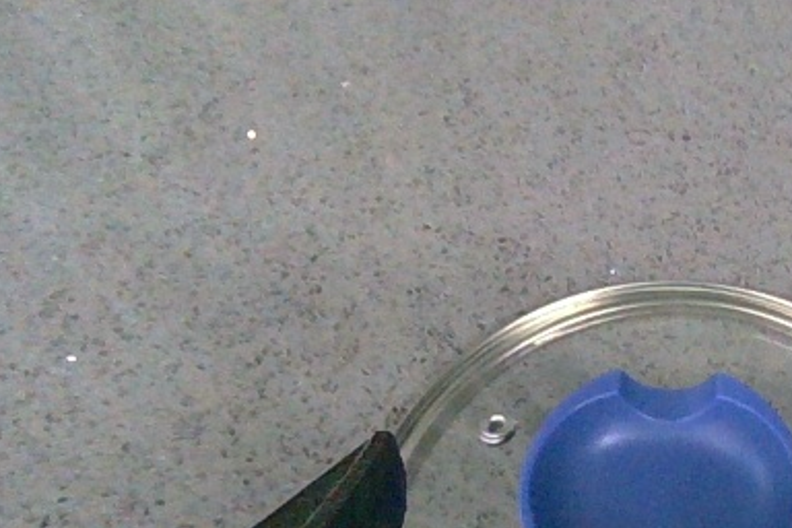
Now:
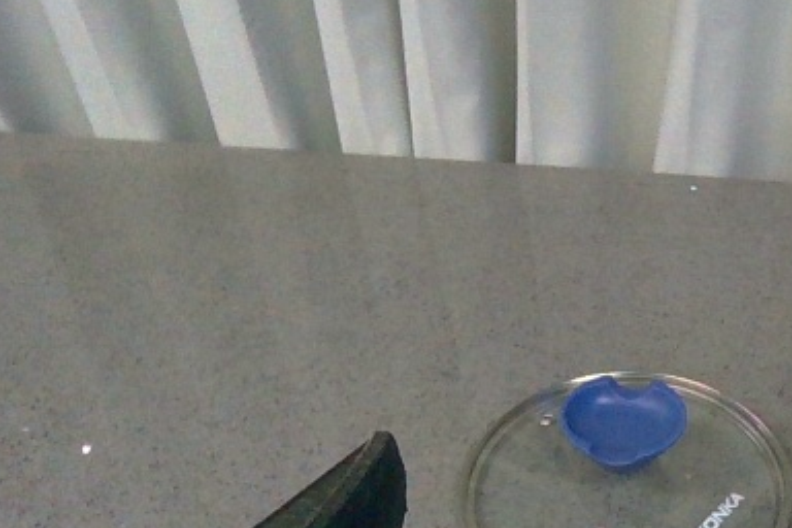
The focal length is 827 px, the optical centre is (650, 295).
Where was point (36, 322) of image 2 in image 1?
out of view
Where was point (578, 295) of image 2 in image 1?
[527, 109]
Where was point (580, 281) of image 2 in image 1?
[528, 78]
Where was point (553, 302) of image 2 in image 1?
[484, 125]
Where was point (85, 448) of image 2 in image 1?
out of view
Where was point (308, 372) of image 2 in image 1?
[42, 324]
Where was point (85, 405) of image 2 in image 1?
out of view
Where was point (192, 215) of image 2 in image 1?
out of view
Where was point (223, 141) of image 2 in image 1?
out of view
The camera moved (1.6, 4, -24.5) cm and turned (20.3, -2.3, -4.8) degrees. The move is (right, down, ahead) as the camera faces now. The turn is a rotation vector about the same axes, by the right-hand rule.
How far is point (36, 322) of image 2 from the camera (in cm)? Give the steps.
In image 1: out of view, so can't triangulate
Depth by eye ≈ 55.1 cm
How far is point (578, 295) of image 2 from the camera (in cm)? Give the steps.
In image 1: (527, 109)
Lens distortion: small
Without the rotation = (527, 109) rotated by (-20.3, 2.3, 4.8) degrees = (566, 398)
Parallax in y = 398 - 295 = 103 px
Pixels from centre = 398 - 295 = 103 px
Depth = (focal length * move down - pixels from centre * move ahead) / parallax = (827 * 4 - 103 * (-24.5)) / 103 = (3308 - (-2523.5)) / 103 = 5831.5 / 103 = 56.6 cm
